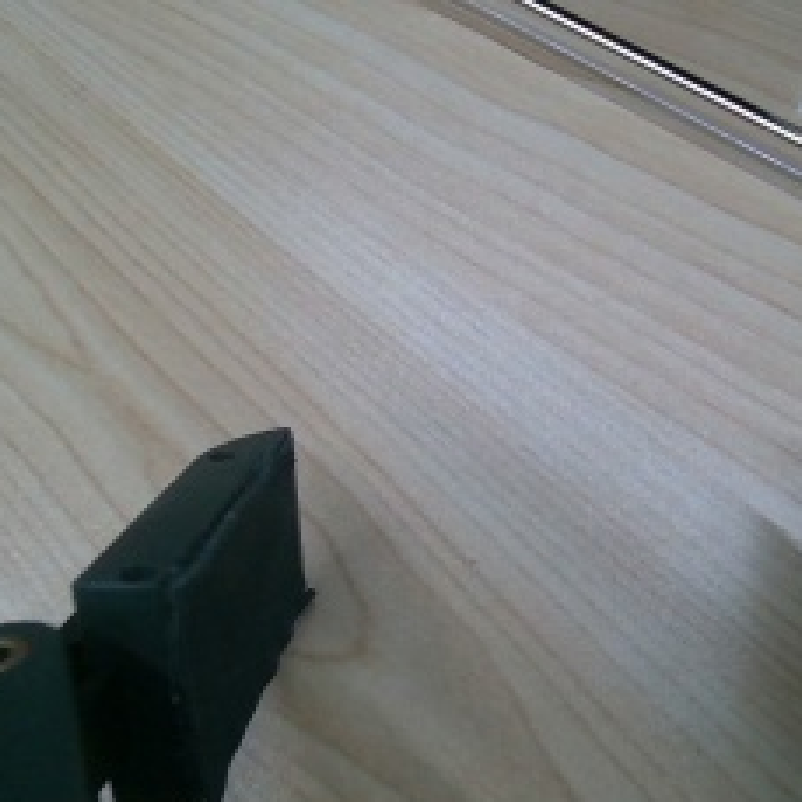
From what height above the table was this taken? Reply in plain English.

The camera is at 103 mm.

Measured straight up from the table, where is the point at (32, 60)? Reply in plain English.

Its height is 0 mm.

